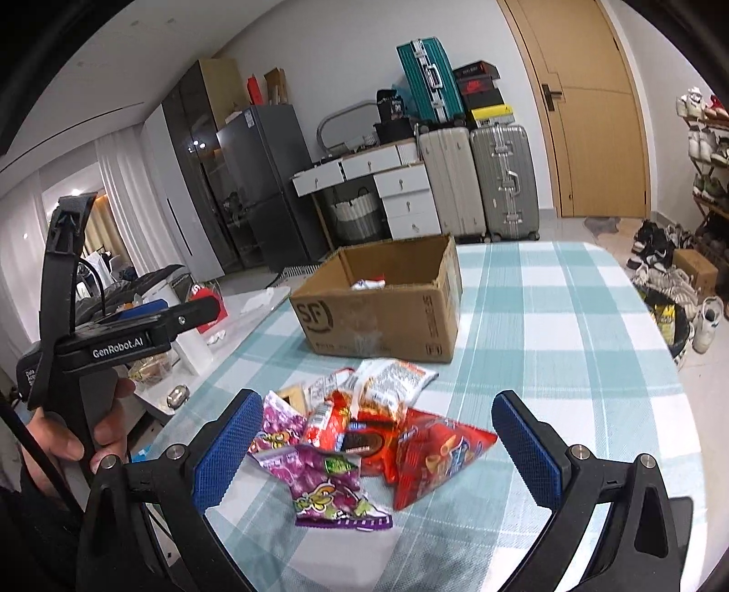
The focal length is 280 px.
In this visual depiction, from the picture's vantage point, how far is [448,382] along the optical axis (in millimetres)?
321

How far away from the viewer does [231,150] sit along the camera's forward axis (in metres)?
2.02

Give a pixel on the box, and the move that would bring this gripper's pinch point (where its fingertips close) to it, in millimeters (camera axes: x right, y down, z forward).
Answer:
(377, 313), offset (-1, -37, 207)

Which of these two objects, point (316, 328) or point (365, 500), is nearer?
point (365, 500)

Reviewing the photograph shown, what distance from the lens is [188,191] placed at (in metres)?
2.52

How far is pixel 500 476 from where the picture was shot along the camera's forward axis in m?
0.20

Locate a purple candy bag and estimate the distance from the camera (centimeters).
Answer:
(332,482), 19.9 centimeters

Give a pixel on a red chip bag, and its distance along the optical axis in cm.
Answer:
(433, 450), 18.4 cm

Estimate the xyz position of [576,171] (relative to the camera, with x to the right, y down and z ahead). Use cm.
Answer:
(159.9, -115.1, 160.9)

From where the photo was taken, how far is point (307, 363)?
0.44 metres

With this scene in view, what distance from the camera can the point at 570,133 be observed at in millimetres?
1445

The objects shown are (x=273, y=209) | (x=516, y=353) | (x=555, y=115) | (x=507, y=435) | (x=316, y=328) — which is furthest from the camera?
(x=273, y=209)

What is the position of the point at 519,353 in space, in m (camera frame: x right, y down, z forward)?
(0.179, 0.050, 0.319)

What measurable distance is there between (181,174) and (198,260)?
3.865 ft

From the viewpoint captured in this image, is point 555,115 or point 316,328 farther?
point 555,115

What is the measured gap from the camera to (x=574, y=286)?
15.32 inches

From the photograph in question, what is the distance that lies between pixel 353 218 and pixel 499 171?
1.15 meters

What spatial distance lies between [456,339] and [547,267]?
0.887ft

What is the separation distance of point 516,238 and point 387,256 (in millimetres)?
1598

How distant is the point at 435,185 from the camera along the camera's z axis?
172.6cm
